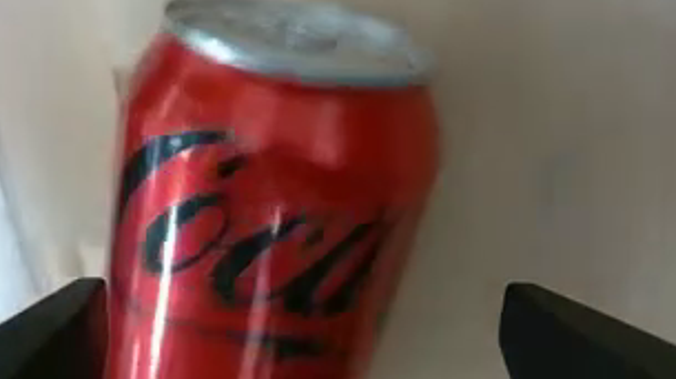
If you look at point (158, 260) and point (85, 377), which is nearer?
point (85, 377)

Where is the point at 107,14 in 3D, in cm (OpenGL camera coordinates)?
(-6.1, 4.6, -18.3)

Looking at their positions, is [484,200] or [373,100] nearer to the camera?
[373,100]

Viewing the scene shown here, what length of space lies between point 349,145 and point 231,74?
0.82 inches

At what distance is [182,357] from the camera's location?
4.54 inches

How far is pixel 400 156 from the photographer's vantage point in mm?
117

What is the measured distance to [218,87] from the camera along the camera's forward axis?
10.7cm

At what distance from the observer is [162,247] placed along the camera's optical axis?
11.2 centimetres

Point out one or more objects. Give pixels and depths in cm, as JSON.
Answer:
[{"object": "red Coca-Cola can", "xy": [258, 280], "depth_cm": 11.2}]

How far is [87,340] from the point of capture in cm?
9.0

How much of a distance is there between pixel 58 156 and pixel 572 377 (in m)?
0.161

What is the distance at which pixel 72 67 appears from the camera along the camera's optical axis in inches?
7.55

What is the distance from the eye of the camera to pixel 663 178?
16.6cm

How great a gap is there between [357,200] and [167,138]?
1.22 inches

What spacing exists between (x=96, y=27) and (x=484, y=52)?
3.93 inches

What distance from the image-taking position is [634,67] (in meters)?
0.159

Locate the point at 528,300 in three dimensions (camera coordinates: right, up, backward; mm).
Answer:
(26, -15, -103)

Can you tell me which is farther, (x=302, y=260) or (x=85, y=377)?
(x=302, y=260)
